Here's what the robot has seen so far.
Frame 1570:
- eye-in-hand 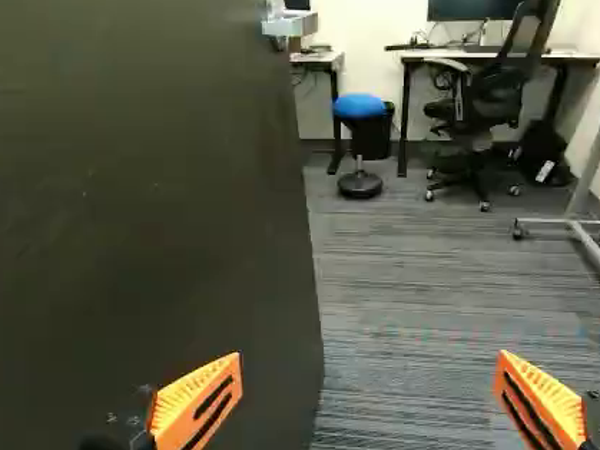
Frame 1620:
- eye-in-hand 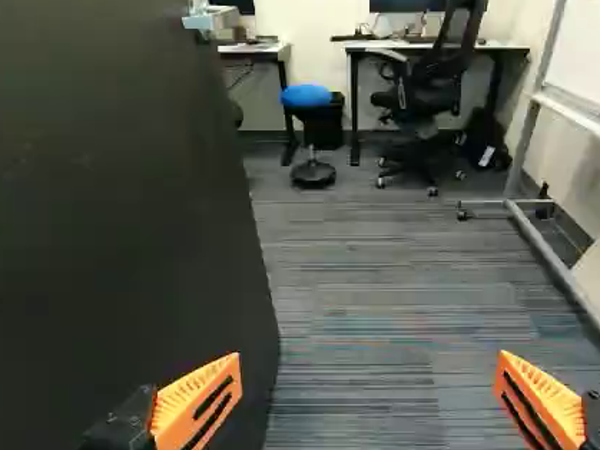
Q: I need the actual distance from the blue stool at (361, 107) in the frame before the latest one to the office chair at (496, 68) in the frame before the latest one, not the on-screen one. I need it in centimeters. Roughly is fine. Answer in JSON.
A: {"answer_cm": 73}
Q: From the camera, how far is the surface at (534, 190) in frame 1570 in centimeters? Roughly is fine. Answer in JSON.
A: {"answer_cm": 222}
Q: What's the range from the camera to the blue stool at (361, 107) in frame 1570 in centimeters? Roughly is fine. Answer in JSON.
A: {"answer_cm": 207}
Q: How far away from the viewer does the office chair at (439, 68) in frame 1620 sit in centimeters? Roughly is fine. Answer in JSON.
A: {"answer_cm": 197}
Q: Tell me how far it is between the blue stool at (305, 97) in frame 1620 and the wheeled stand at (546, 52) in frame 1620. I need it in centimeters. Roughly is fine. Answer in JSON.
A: {"answer_cm": 125}
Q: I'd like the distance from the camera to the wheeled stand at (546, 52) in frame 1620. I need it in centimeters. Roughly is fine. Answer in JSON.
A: {"answer_cm": 151}
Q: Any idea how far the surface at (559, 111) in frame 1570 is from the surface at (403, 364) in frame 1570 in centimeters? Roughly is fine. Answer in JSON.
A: {"answer_cm": 255}
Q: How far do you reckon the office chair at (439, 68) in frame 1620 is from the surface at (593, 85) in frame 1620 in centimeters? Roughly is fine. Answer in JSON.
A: {"answer_cm": 91}
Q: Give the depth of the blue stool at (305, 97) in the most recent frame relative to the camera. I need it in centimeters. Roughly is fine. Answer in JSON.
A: {"answer_cm": 218}
